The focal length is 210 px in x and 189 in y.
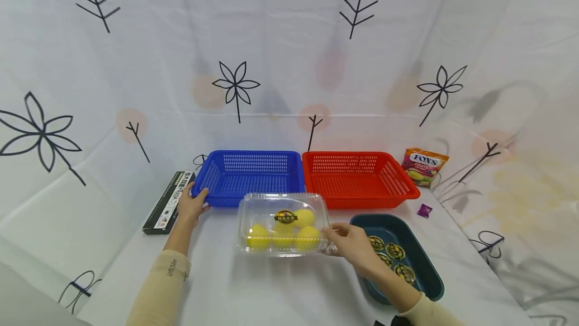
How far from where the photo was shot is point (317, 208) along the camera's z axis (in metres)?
0.518

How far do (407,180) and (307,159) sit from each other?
1.108ft

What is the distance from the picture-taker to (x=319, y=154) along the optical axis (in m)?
0.836

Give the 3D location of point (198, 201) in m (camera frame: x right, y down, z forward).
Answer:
(-0.228, 0.117, 0.578)

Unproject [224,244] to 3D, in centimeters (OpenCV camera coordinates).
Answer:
(-16.1, 25.2, 59.3)

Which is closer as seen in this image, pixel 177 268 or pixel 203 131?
pixel 177 268

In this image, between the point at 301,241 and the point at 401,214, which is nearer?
the point at 301,241

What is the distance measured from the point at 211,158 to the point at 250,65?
38.3 centimetres

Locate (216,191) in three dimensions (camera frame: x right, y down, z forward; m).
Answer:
(-0.236, 0.113, 0.762)

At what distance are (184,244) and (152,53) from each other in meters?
0.561

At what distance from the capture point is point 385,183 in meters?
0.792

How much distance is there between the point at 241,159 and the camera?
856 mm

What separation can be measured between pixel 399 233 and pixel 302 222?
28.6 cm

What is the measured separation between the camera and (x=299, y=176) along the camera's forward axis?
0.713 metres

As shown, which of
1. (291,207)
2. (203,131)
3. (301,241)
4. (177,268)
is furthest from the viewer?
(203,131)

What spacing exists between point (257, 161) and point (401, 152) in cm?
55.4

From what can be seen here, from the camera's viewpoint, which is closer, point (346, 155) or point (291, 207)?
point (291, 207)

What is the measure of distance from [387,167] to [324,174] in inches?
9.33

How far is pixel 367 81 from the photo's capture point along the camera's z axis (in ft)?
2.089

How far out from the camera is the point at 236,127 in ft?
2.471

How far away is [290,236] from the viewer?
52.1 centimetres

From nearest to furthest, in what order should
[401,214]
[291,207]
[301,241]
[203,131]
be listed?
[301,241] < [291,207] < [401,214] < [203,131]

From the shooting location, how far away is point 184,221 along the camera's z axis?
20.07 inches
